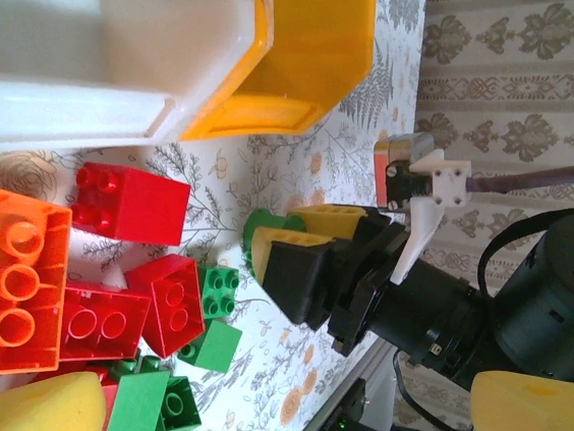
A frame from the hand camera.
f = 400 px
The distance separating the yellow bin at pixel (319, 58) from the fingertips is 219 millimetres.
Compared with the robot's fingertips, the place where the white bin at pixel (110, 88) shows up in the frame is higher.
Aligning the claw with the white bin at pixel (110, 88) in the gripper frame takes 67 millimetres to the left and 60 millimetres up.
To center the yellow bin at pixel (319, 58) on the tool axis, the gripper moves 15 millimetres to the right and 67 millimetres up.
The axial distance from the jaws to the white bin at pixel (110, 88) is 82 millimetres.
